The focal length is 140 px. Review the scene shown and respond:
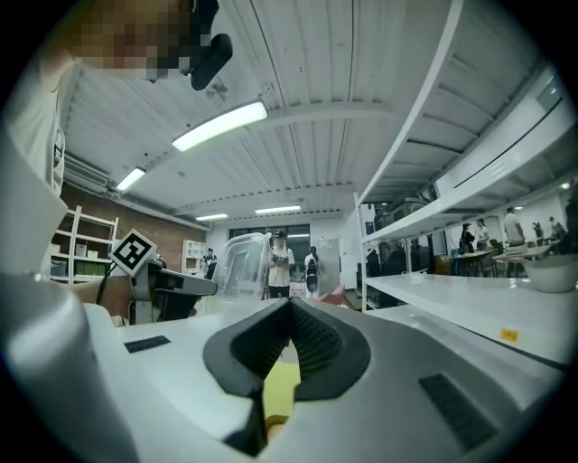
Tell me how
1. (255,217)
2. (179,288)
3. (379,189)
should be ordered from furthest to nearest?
(255,217) > (379,189) > (179,288)

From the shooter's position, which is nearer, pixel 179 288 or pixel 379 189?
pixel 179 288

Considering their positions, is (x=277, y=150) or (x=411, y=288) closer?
(x=411, y=288)

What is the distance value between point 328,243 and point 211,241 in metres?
4.257

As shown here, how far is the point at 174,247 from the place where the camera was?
13.084 ft

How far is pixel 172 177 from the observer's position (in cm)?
235.2

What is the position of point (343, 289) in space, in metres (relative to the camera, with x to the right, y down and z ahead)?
(0.734, 0.798, 1.713)

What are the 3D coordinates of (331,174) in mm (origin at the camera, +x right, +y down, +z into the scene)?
(873, -1163, 2655)

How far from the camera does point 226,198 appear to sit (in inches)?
139.38

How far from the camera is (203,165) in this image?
7.145ft

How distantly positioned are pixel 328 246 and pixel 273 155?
3149 millimetres

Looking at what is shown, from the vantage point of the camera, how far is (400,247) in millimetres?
4090

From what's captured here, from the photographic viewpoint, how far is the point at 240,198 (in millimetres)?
3461

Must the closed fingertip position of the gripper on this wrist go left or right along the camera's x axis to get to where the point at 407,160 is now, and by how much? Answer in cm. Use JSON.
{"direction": "right", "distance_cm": 82.8}

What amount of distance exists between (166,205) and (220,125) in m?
4.254

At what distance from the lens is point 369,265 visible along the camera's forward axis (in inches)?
145.62

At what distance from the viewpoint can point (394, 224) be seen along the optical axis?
74.8 cm

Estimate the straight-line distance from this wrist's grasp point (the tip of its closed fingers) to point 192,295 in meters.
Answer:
0.187

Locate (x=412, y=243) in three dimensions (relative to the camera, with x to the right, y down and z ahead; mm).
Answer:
(4596, 470, 4125)

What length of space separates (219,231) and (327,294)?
4670 mm

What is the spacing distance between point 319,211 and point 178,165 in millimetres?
4094

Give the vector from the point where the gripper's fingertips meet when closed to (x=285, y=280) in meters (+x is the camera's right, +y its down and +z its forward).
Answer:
(-0.057, 0.766, 2.081)

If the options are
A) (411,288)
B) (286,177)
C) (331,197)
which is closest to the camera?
(411,288)

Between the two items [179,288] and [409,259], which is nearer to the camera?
[179,288]

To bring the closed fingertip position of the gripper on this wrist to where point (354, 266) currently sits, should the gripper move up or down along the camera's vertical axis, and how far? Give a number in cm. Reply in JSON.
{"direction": "down", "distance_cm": 104.4}

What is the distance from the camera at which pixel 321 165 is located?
235.2 centimetres

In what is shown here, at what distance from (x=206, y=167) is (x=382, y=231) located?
2901mm
